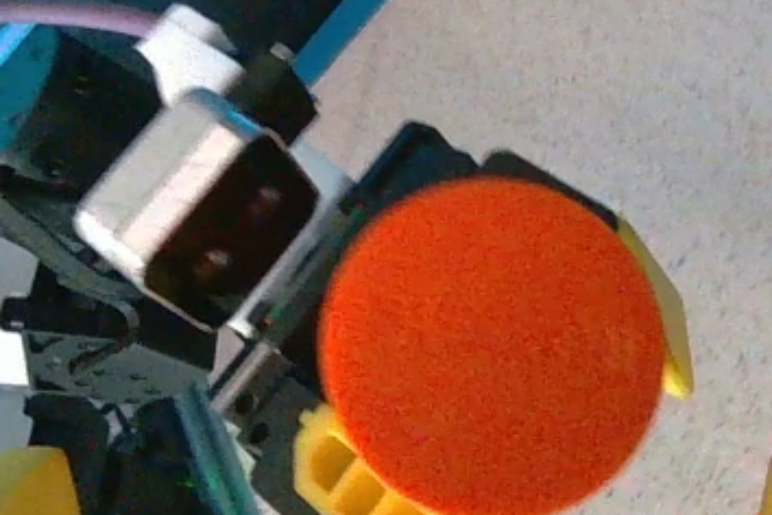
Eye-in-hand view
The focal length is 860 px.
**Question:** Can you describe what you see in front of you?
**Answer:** A round, flat-looking object is right in front of me, partly covering some black and yellow parts. To the left there is a jumble of mechanical parts, including a shiny metal piece with a dark opening and some cables. Behind it all is a pale, speckled surface.

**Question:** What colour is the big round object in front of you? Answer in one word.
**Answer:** Orange

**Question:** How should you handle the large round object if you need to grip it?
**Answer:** Hold it gently by opposite sides of its rim, keeping clear of the mechanical parts and cables beside it.

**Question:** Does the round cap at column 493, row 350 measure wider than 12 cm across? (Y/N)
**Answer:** N

